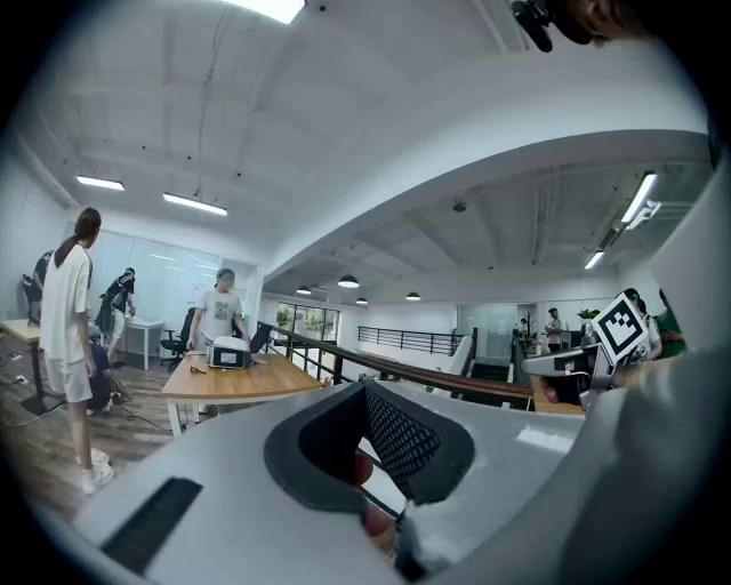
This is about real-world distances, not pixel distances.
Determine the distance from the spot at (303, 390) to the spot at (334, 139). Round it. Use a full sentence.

A string stretched from the spot at (303, 390) to the spot at (334, 139) would measure 10 feet.

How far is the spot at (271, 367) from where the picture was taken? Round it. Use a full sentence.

The picture puts the spot at (271, 367) at a depth of 4 feet.

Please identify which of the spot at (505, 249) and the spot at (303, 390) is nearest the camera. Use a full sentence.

For the spot at (505, 249) versus the spot at (303, 390), closer to the camera is the spot at (303, 390).

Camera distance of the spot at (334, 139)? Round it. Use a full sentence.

The range from the camera to the spot at (334, 139) is 7 feet.

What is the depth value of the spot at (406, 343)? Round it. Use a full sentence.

The range from the camera to the spot at (406, 343) is 23 feet.

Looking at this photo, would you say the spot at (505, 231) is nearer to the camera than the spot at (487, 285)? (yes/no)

yes

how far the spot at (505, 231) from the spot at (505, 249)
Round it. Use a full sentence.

Going straight from the spot at (505, 231) to the spot at (505, 249) covers 3 feet.

